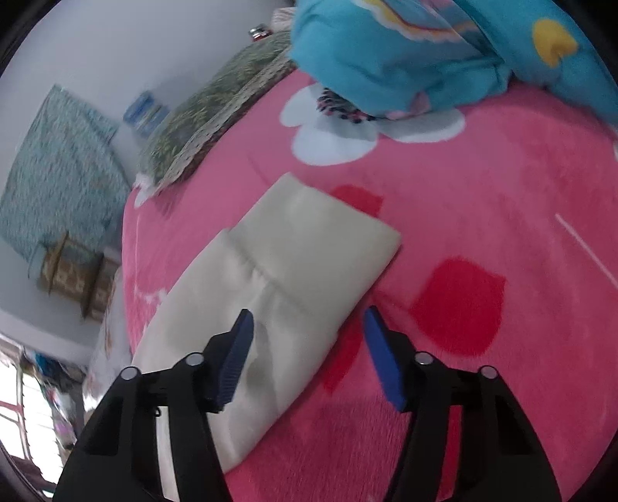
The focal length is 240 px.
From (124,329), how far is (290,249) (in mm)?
371

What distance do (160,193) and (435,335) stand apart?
1.365 feet

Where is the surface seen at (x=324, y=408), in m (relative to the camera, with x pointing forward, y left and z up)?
(0.103, -0.010, -0.078)

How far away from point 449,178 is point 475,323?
0.281ft

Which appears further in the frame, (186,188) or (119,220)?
(119,220)

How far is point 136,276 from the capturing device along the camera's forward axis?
0.844ft

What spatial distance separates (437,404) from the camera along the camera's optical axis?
51 mm

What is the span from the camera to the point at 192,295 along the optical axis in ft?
0.503

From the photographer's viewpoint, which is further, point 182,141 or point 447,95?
point 182,141

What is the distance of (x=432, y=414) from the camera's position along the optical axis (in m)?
0.048

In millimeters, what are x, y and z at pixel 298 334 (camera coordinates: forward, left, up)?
(113, 4, -39)

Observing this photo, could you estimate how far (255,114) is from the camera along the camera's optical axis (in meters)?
0.305

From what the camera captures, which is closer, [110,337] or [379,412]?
[379,412]

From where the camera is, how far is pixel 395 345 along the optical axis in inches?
3.16

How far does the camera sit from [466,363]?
79 millimetres

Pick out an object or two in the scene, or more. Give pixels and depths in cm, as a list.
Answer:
- patterned pillow [209,116]: 30.6 cm

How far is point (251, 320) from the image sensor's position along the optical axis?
0.112 metres

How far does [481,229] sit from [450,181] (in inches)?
1.48
